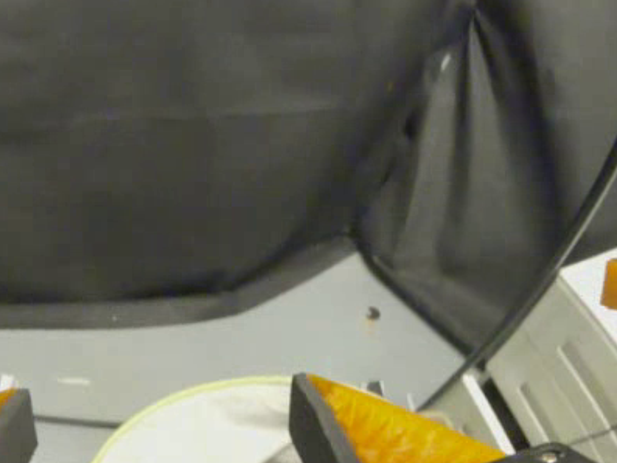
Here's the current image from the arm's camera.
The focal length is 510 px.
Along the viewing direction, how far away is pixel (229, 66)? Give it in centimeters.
57.8 cm
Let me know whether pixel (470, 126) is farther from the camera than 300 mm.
Yes
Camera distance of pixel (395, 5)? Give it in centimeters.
60.2 cm
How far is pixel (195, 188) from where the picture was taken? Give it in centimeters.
67.7 cm
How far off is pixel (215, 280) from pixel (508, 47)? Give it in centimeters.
59.8 cm
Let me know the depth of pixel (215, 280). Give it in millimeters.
793 mm
